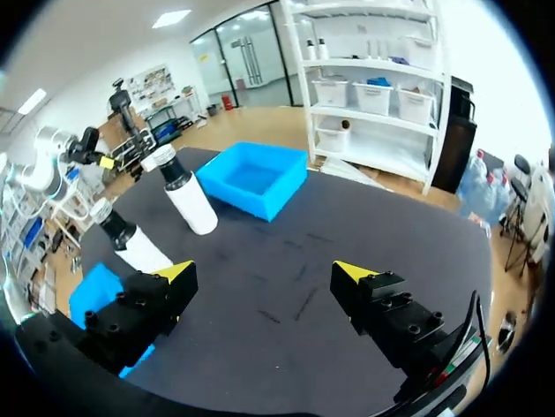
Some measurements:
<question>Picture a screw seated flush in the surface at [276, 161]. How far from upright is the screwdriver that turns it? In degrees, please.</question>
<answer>83°</answer>
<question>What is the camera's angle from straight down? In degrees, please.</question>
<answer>45°</answer>
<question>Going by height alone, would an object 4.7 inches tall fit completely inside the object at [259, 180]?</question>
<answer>no</answer>
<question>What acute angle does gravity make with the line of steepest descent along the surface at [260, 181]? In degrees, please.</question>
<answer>88°</answer>
